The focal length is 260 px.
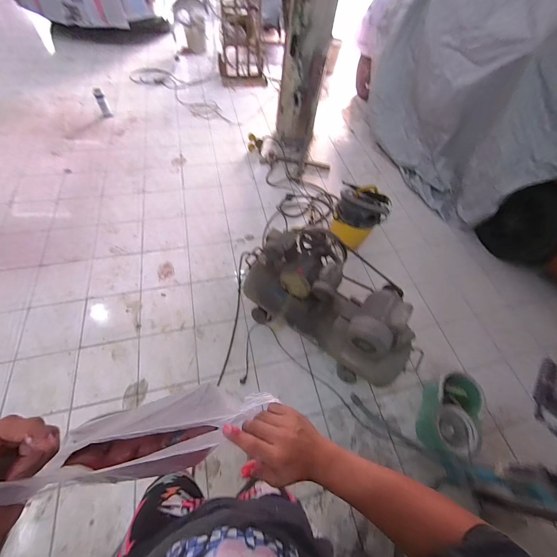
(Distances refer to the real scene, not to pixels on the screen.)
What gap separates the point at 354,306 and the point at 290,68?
2.17 m

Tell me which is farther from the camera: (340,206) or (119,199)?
(119,199)

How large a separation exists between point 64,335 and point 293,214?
1.75 m

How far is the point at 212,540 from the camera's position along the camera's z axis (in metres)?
0.32

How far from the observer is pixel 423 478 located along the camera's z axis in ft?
3.89

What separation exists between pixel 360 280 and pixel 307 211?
778 mm

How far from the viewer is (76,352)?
1441mm

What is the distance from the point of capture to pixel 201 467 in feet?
3.93

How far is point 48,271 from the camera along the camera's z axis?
1.70 metres

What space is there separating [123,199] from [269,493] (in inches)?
89.55

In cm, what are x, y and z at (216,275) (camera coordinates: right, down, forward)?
(-42.1, -1.7, 175.2)

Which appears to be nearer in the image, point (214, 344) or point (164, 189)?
point (214, 344)

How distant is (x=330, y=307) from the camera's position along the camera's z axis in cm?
123.6

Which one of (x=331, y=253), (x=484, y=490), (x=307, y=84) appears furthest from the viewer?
(x=307, y=84)

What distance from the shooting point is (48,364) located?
4.592ft

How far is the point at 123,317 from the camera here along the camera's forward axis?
1565 mm

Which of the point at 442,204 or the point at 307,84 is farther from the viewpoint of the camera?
the point at 442,204

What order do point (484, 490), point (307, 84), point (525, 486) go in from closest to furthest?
point (525, 486) → point (484, 490) → point (307, 84)

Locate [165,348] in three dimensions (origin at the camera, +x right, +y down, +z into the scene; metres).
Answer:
(-0.648, 0.400, 1.484)

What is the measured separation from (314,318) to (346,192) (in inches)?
38.25

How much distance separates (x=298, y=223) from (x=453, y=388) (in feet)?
4.90

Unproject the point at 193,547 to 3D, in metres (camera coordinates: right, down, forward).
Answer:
(-0.104, 0.329, 0.316)

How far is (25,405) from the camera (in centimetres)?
127.3
